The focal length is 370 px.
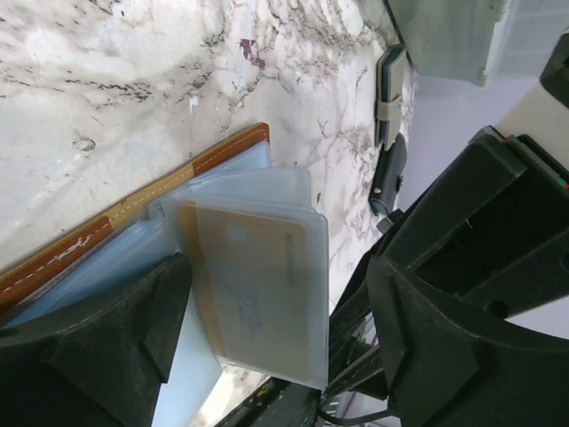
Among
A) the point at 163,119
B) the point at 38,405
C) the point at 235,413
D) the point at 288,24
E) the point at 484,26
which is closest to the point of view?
the point at 38,405

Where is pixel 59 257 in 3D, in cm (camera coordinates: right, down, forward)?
(-6.5, 1.3, 10.7)

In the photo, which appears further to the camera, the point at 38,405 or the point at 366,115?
the point at 366,115

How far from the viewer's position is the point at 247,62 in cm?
18.2

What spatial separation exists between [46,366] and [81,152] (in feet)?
0.225

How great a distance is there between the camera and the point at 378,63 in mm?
399

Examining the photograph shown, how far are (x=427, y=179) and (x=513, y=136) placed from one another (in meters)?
0.610

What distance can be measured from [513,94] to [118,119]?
734 mm

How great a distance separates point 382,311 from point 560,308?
2.274 feet

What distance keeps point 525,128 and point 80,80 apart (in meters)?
0.158

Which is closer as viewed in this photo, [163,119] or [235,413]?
[163,119]

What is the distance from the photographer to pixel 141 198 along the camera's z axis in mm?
134

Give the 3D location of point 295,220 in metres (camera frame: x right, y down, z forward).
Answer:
(0.004, 0.002, 0.124)

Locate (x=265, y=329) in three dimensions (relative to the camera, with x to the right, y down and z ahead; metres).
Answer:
(-0.008, 0.048, 0.153)

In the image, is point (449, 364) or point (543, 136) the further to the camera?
point (543, 136)

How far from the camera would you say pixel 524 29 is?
14.68 inches

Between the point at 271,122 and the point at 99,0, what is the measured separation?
115 mm

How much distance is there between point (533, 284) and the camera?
137 mm

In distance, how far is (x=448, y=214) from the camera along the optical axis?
0.150m

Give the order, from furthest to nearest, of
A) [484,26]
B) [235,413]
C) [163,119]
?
[484,26]
[235,413]
[163,119]

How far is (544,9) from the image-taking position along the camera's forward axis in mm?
329

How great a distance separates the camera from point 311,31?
0.241 m

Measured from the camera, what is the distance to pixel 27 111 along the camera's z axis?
98mm
